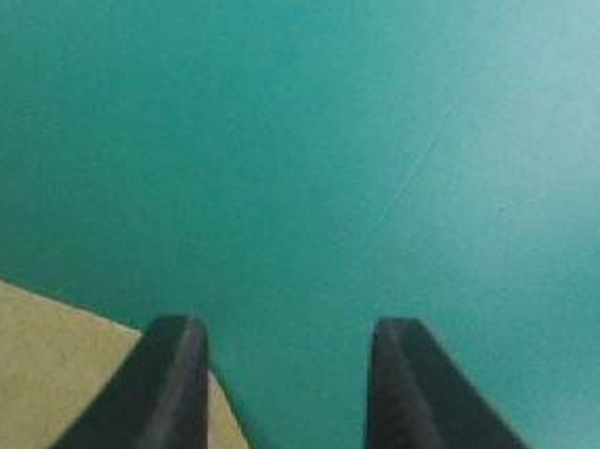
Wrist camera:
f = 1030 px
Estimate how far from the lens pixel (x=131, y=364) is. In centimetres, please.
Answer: Around 11cm.
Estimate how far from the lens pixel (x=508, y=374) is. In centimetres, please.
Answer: Around 26cm.
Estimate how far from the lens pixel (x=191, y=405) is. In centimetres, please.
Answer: Around 10cm.
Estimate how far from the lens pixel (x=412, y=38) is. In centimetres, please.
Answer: Around 26cm.
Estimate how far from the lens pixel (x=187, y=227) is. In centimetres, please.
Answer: Around 29cm.
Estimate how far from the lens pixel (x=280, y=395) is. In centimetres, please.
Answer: Around 28cm.
